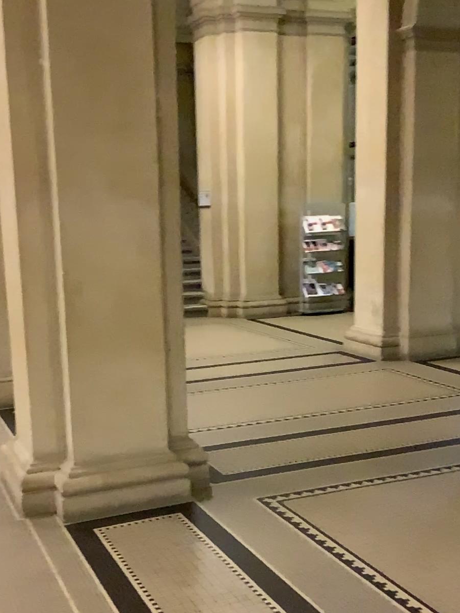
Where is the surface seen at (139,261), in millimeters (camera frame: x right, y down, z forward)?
(-477, -239, 4298)

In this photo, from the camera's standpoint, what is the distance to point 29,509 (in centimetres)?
432

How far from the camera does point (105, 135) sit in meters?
4.15

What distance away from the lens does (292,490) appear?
14.9 ft

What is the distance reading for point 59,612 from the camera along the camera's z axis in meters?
3.18

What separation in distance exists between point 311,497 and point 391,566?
0.91 m

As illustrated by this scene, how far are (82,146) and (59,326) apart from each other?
0.94 meters

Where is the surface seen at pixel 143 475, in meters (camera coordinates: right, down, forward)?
(-0.47, 0.91, 4.34)

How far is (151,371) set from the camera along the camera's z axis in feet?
14.3

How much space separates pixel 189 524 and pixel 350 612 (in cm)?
116

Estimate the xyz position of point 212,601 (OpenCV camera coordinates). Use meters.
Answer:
(-0.07, 1.20, 3.27)

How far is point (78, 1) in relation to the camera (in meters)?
4.04

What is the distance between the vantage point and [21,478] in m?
4.42

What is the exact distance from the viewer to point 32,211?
13.6 ft

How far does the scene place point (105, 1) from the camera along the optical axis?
4063mm
